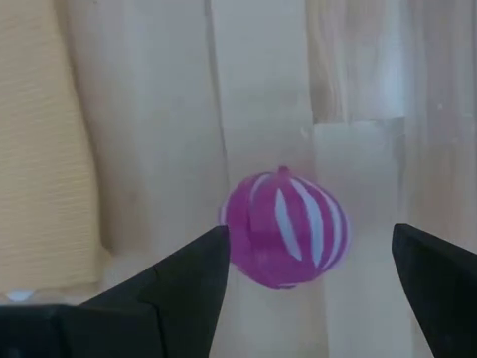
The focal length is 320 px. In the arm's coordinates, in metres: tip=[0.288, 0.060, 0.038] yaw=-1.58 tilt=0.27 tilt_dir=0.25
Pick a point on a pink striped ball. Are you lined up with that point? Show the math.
Pink striped ball: at (285, 219)
Where the gripper would land: (313, 233)
Gap right in the picture ≈ -0.009 m
Gap up in the picture ≈ 0.005 m
Picture right, in the arm's axes = (cos(yaw), sin(yaw)) = (cos(-1.58), sin(-1.58)) = (-0.009, -1.000)
Picture up, in the arm's axes = (-sin(yaw), cos(yaw)) = (1.000, -0.009)
Move = gap right · picture right + gap up · picture up = -0.009 · (-0.009, -1.000) + 0.005 · (1.000, -0.009) = (0.005, 0.009) m
Goal = tip + move = (0.288, 0.060) + (0.005, 0.009) = (0.293, 0.069) m
Length of the move = √(0.005² + 0.009²) = 0.010 m
Lined up (within 0.02 m)? 0.010 < 0.02, so yes
